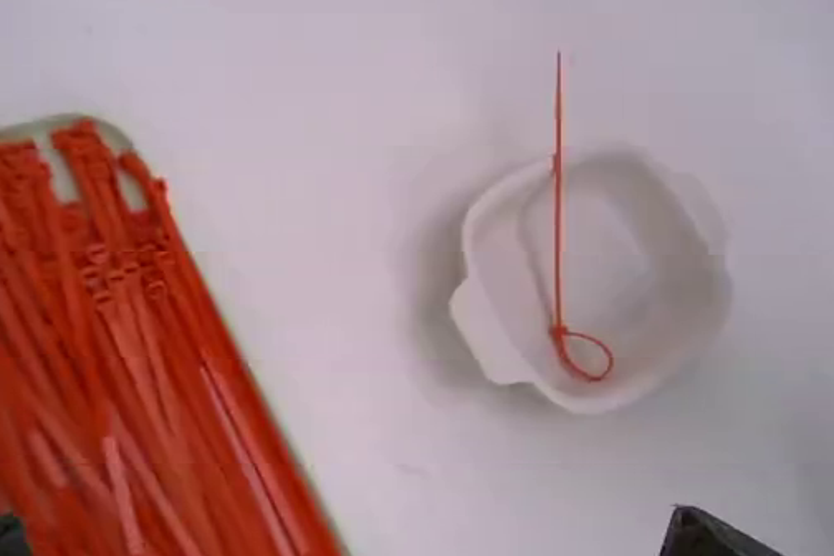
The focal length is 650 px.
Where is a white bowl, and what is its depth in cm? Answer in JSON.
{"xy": [646, 275], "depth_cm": 44.7}
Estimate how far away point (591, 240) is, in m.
0.44
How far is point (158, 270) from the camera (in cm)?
31.5
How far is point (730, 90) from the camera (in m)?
0.56
